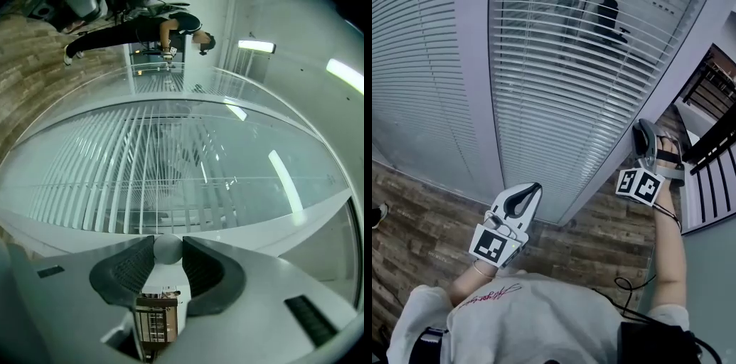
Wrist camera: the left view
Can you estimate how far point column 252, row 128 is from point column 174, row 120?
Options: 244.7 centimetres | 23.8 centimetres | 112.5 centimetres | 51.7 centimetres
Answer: 23.8 centimetres
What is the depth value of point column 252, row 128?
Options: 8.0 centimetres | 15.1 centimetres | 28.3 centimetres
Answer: 28.3 centimetres
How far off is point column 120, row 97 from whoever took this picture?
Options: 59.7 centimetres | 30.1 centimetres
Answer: 30.1 centimetres
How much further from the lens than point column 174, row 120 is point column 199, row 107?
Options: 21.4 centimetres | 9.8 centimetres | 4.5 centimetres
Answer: 4.5 centimetres
